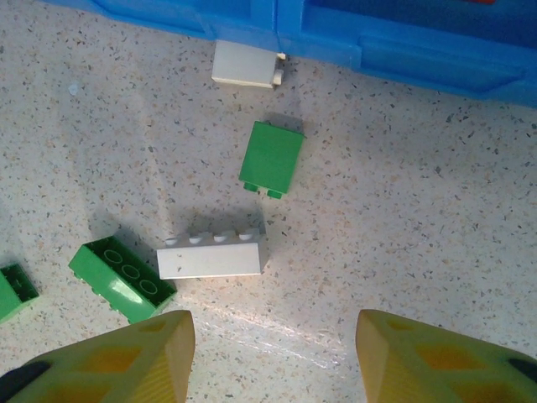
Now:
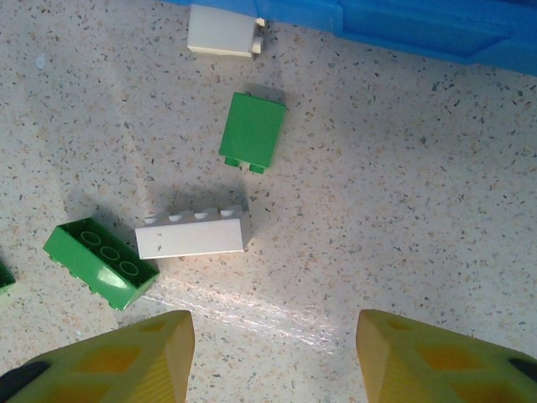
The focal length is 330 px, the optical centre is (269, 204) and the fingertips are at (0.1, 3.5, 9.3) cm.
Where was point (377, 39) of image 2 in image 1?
[394, 74]
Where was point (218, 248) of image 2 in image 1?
[236, 271]
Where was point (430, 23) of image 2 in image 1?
[446, 63]
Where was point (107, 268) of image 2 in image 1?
[128, 286]
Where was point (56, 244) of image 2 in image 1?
[80, 262]
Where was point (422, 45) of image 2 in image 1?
[437, 81]
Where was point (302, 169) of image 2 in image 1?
[318, 195]
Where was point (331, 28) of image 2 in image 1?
[349, 63]
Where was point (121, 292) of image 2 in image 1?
[139, 310]
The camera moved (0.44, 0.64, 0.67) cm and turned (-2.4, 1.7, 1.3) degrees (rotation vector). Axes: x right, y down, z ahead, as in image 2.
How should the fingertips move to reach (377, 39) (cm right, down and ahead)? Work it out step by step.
Same point in image 1: (394, 74)
Lens distortion: small
Without the rotation = (394, 74) rotated by (2.4, -1.7, -1.3) degrees = (382, 57)
Shift in y = 57 - 39 = 18 px
Pixels from centre = 57 - 204 = -147 px
Depth = (focal length * move down - pixels from centre * move ahead) / shift = (330 * 0.64 - (-147) * 0.67) / 18 = (211.2 - (-98.49)) / 18 = 309.69 / 18 = 17.2 cm
Right of the camera: about 5.7 cm
Down from the camera: about -8.8 cm
Offset = (right, down, depth) - fingertips = (5.7, -8.8, 17.2) - (0.1, 3.5, 9.3) = (5.6, -12.3, 7.9) cm
Between the fingers? no
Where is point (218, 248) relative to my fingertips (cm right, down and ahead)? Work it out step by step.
Same point in image 1: (236, 271)
Lens distortion: small, but the point shifts too little to triangulate reliably
Estimated depth: about 18.8 cm
Right of the camera = (x - centre x) * depth / focal length = (218 - 269) * 18.8 / 330 = -2.9 cm
Down from the camera = (y - centre y) * depth / focal length = (248 - 204) * 18.8 / 330 = 2.5 cm
Offset = (right, down, depth) - fingertips = (-2.9, 2.5, 18.8) - (0.1, 3.5, 9.3) = (-3.0, -1.0, 9.5) cm
Between the fingers? no
